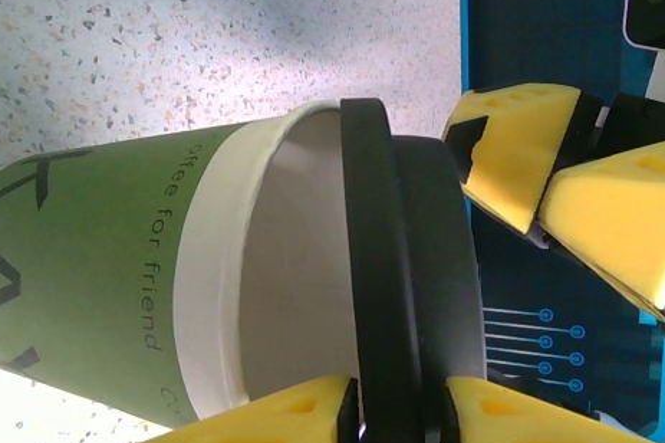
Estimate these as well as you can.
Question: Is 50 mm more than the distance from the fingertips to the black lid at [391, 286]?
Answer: Yep.

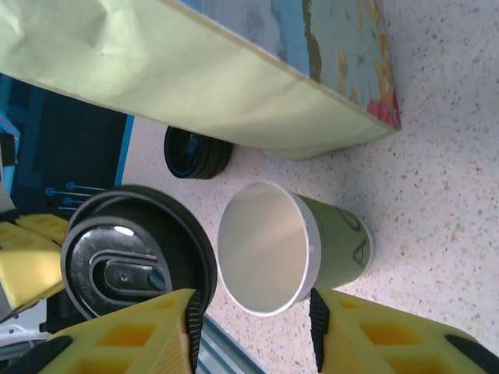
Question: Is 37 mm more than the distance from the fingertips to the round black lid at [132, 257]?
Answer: Nope.

